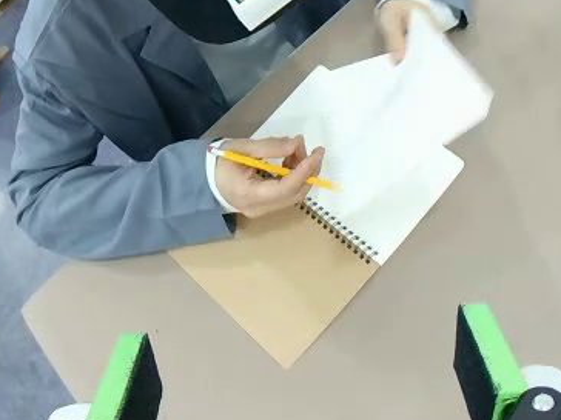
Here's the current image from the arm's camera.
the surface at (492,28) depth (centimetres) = 60.7
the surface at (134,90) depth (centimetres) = 61.2
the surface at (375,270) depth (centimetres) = 55.5
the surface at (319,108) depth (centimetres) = 62.1
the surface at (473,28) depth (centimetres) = 61.1
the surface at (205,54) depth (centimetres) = 63.4
